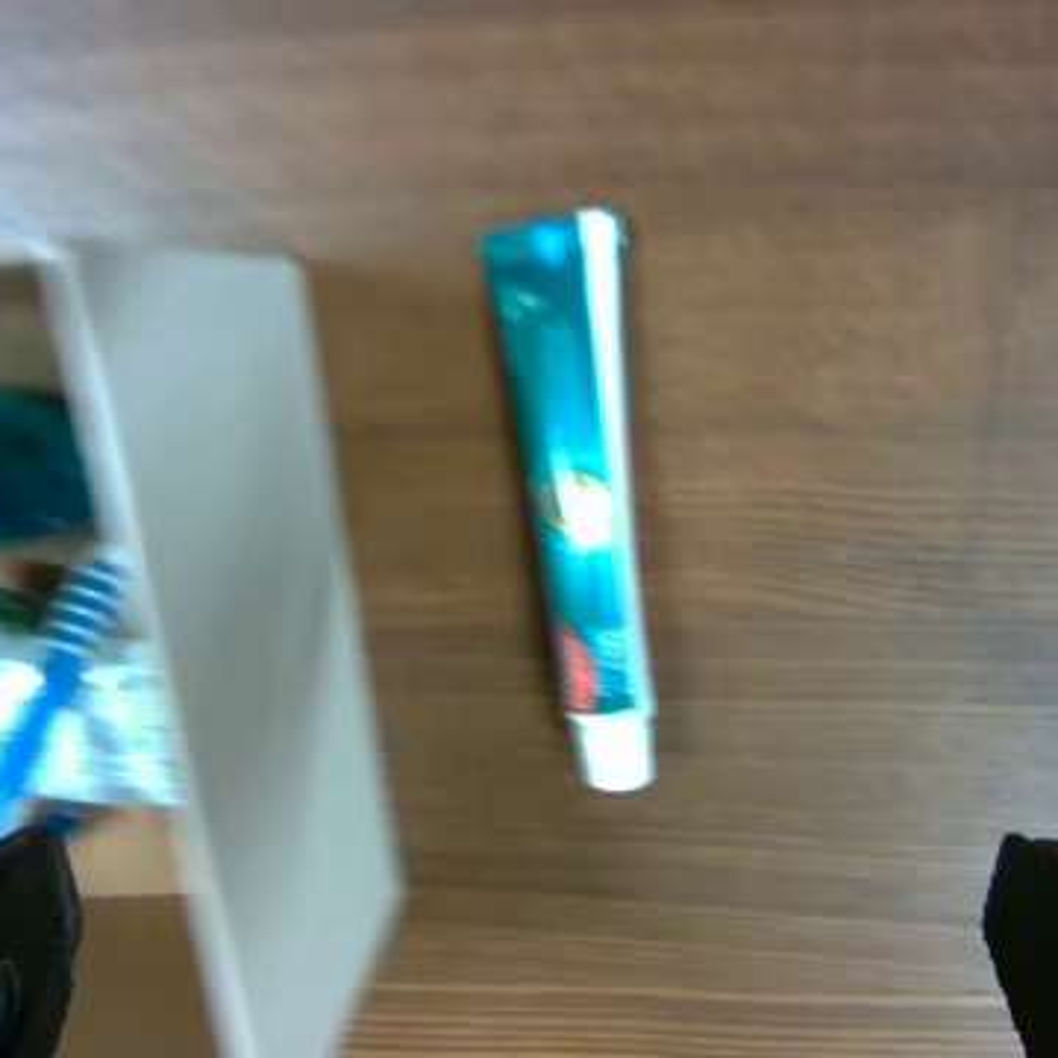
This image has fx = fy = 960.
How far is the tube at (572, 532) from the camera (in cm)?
24.6
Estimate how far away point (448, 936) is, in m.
0.289
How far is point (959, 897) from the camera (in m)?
0.271
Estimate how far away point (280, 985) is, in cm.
19.8
